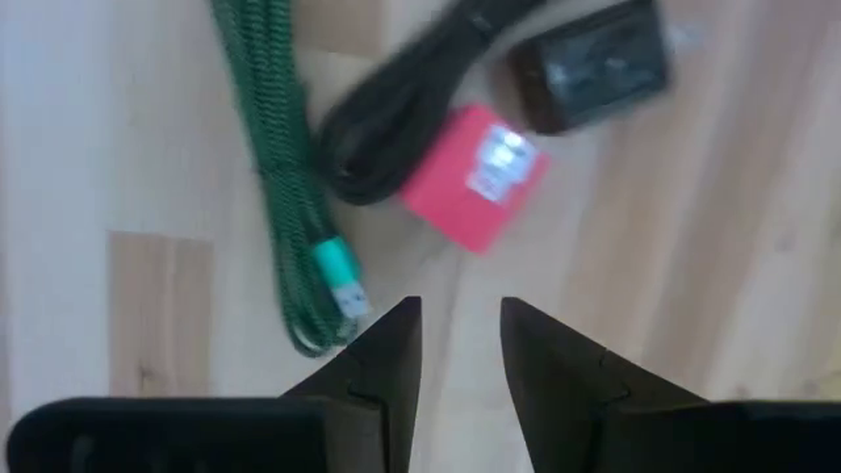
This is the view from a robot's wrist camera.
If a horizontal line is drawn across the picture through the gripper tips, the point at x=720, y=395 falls below it.
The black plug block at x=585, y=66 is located 0.082 m from the end effector's fingertips.
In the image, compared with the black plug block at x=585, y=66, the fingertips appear lower.
